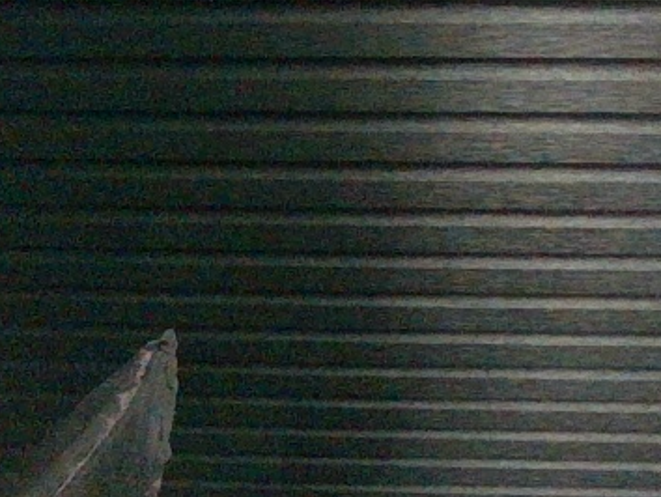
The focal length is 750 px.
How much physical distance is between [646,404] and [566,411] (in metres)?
0.039

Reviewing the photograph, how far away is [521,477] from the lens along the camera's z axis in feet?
1.308

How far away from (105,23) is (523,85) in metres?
0.159

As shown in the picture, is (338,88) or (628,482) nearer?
(338,88)

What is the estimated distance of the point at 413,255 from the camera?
0.330 meters

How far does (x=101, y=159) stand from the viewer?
32.1 centimetres

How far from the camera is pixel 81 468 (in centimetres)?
8.1

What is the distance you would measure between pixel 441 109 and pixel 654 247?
11.4 centimetres

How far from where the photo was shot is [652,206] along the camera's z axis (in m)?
0.302

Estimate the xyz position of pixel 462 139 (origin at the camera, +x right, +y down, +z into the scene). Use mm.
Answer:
(53, -44, 293)

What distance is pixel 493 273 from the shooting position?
0.331 meters

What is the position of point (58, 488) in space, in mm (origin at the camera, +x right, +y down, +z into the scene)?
(-26, 23, 78)

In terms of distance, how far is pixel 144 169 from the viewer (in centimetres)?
32.2

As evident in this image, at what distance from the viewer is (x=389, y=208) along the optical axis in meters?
0.318

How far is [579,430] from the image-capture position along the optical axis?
37.6 cm

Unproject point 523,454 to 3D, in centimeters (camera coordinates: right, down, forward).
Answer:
(10.1, 10.7, 38.9)

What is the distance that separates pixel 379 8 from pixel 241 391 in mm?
205

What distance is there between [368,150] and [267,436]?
17.6 centimetres

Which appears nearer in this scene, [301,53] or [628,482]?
[301,53]

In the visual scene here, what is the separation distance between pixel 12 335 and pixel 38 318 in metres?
0.019
